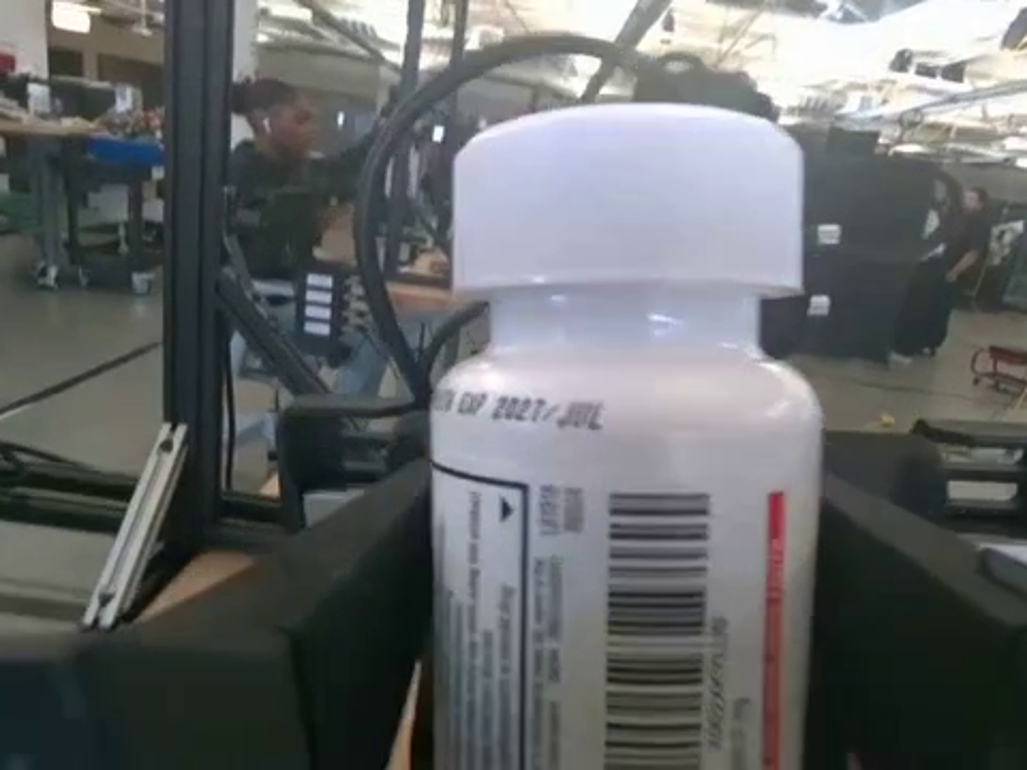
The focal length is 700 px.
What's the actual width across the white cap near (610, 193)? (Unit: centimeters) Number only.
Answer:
2.0
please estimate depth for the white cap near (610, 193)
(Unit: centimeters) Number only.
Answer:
7.7
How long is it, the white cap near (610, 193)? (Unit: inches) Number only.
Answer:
1.7
